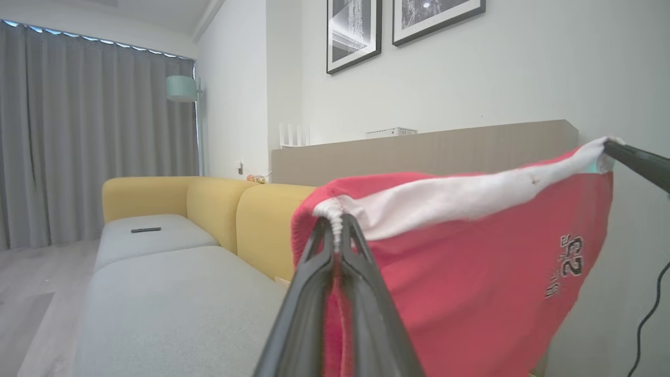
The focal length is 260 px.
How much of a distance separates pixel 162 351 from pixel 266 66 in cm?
168.6

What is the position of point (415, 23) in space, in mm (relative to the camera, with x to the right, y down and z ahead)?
(361, -793, 1126)

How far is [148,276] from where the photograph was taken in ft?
2.94

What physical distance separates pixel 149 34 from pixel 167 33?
0.19 meters

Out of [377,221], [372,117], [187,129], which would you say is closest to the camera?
[377,221]

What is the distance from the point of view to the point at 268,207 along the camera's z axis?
1.11m

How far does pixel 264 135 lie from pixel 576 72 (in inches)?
63.17

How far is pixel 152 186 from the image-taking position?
88.02 inches

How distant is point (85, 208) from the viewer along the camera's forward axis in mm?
2595

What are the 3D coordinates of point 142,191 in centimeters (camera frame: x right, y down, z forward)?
(-167.8, -6.8, 219.0)

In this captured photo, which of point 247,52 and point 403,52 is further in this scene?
point 247,52

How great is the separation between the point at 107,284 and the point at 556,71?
168.4cm

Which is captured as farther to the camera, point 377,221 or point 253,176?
point 253,176

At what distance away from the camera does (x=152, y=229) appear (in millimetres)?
1546

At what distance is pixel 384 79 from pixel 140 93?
2.94 metres

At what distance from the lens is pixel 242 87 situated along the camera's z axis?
2021 millimetres

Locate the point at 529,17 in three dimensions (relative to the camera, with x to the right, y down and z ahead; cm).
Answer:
(67.0, -62.8, 83.6)

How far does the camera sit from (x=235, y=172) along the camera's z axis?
225.6 centimetres

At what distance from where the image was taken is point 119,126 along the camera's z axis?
8.942 feet

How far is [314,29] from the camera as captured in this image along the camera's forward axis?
5.615 ft

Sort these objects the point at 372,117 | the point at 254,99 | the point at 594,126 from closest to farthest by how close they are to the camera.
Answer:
the point at 594,126 → the point at 372,117 → the point at 254,99

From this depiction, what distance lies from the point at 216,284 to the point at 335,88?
1295mm

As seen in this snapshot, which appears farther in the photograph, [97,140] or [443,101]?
[97,140]
